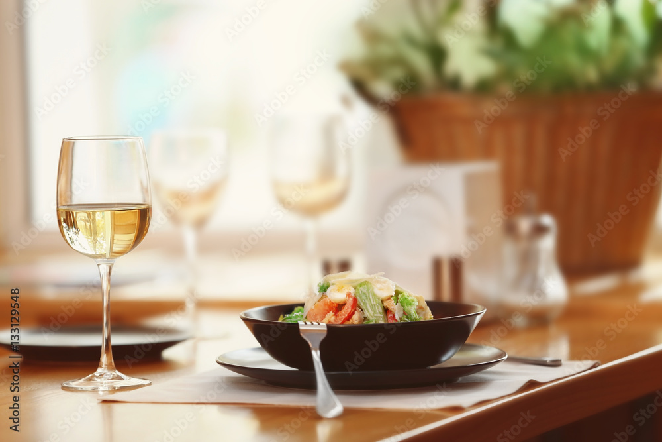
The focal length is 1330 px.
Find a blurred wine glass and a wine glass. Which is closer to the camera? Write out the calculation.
Blurred wine glass: at (189, 184), depth ≈ 153.4 cm
Wine glass: at (104, 222), depth ≈ 110.7 cm
Comparison: 110.7 < 153.4
Closer to the camera: wine glass
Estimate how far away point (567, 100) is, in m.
1.771
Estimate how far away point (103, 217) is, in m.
1.105
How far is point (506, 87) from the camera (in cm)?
177.7
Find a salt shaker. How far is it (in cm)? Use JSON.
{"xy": [531, 273], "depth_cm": 154.8}
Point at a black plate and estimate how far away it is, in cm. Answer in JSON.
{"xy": [363, 380], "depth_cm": 104.0}
